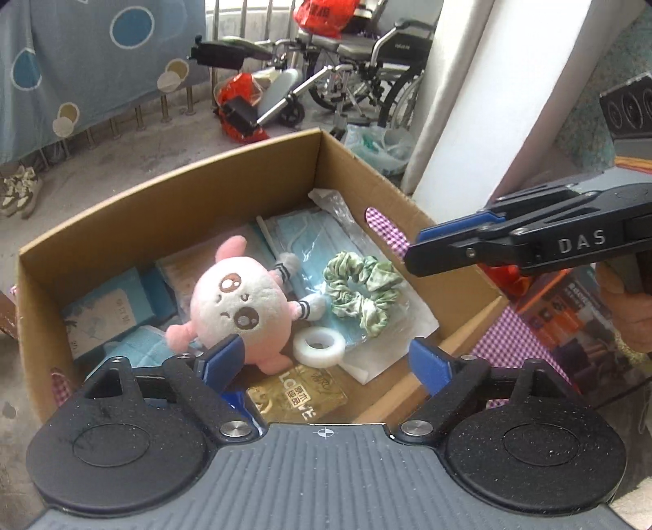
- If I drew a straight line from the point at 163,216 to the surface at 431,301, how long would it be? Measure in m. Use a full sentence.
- As the crow flies, the point at 163,216 to the surface at 431,301 is 0.300 m.
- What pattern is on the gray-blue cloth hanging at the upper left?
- Large round dots
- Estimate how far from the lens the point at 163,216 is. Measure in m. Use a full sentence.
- The range from the camera to the point at 163,216 is 0.278 m.
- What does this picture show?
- A gripper is positioned over an open cardboard box holding a pink plush toy, a green scrunchie, a roll of white tape and some packages, with a wheelchair in the background.
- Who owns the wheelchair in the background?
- Can't tell from the photo
